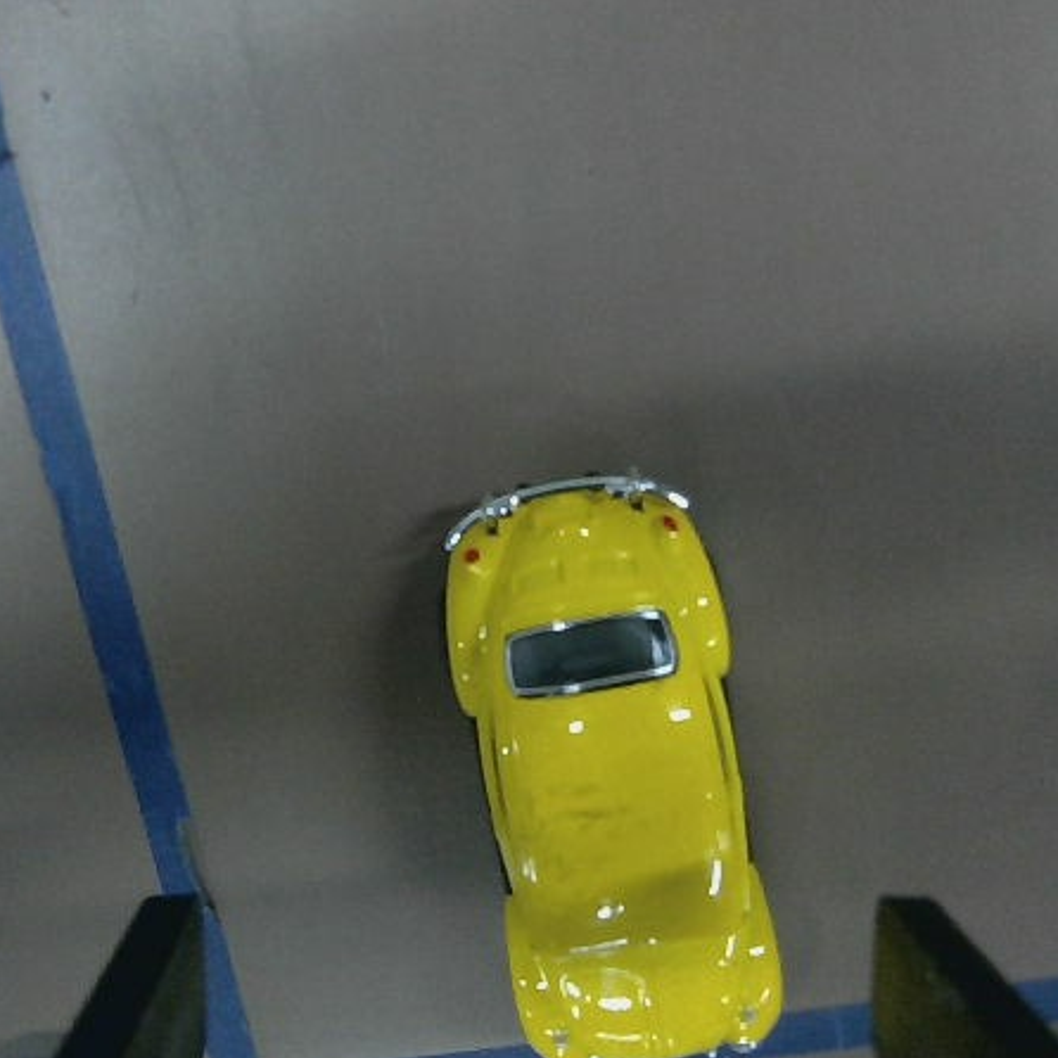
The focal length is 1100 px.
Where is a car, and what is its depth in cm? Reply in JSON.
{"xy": [587, 615], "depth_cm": 17.3}
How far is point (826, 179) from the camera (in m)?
0.183
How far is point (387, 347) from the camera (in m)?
0.194
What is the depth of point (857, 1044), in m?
0.220
